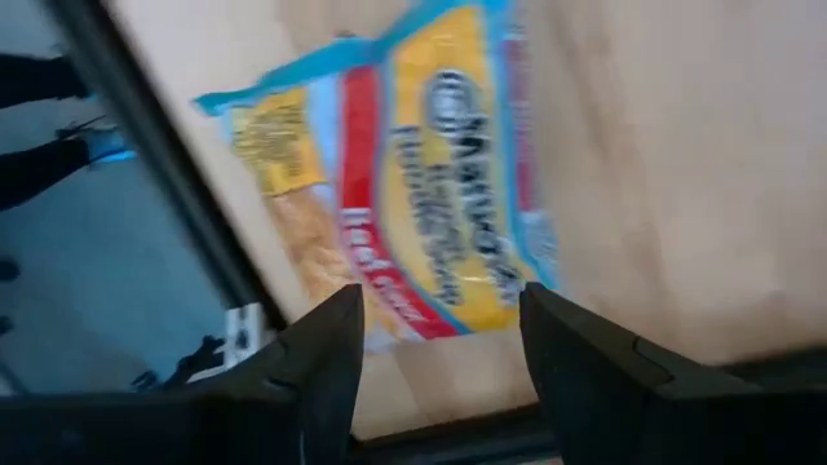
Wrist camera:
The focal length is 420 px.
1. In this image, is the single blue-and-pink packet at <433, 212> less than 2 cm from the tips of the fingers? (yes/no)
no
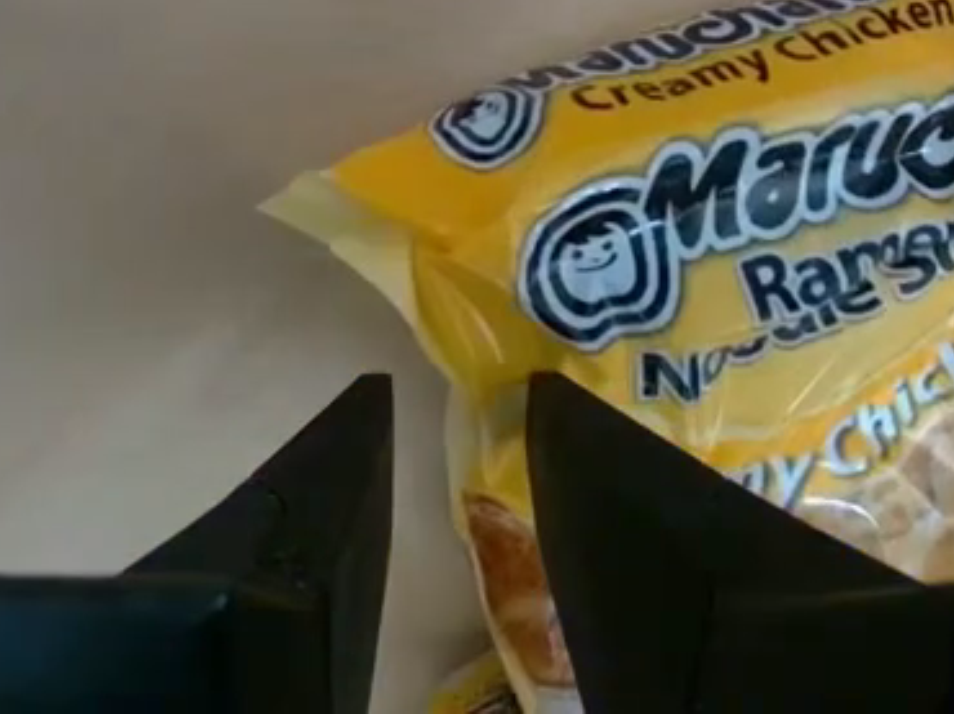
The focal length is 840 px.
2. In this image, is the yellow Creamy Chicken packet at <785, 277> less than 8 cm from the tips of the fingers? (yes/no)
yes
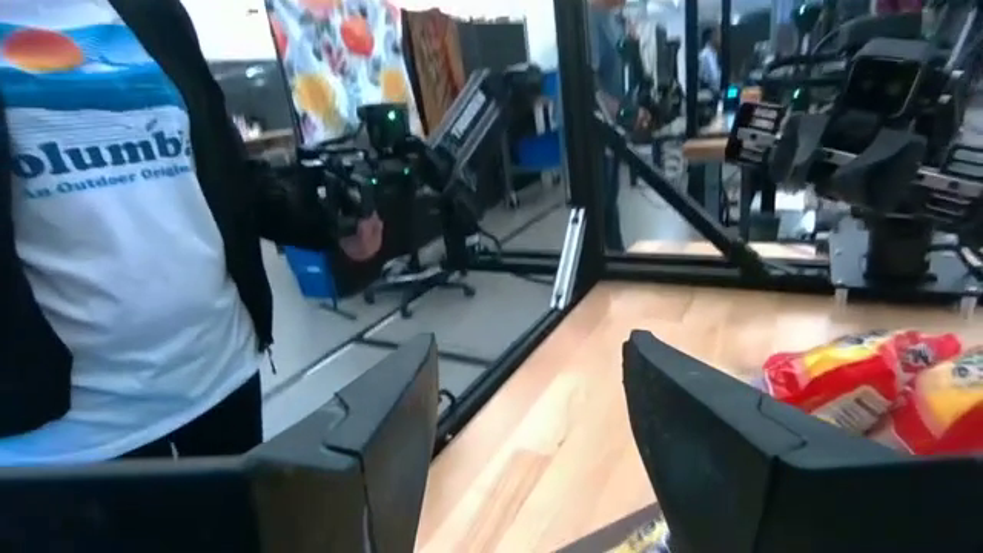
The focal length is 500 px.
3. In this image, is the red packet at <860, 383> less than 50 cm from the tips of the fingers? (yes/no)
yes
